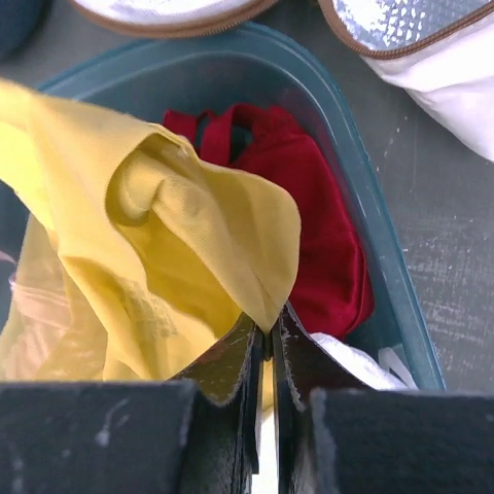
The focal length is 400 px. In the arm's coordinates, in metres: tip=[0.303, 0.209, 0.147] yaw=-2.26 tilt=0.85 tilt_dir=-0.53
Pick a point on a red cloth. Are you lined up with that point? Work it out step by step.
Red cloth: at (331, 297)
Spot straight below the gripper: (293, 283)
Gap right in the image: about 0.021 m
Gap up in the image: about -0.006 m
Image right, in the arm's axes = (cos(yaw), sin(yaw)) = (cos(-2.26), sin(-2.26)) = (-0.636, -0.772)
Image up, in the arm's axes = (-sin(yaw), cos(yaw)) = (0.772, -0.636)
Move = gap right * image right + gap up * image up = 0.021 * (-0.636, -0.772) + (-0.006) * (0.772, -0.636) = (-0.018, -0.012) m
Goal = tip + move = (0.303, 0.209) + (-0.018, -0.012) = (0.285, 0.197) m
Length of the move = sqrt((-0.018)^2 + (-0.012)^2) = 0.022 m
Lined up (within 0.02 m)? 0.022 >= 0.02, so no
